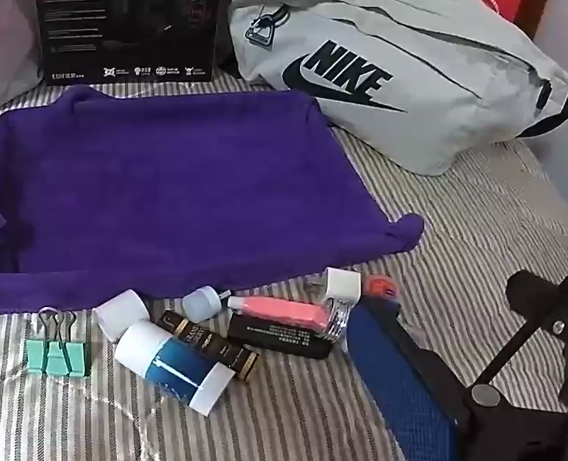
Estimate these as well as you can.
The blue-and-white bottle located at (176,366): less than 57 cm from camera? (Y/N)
Y
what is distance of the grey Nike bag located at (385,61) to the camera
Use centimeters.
~41.7 cm
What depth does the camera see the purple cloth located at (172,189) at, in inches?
~15.0 in
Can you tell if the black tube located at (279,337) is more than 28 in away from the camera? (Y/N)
N
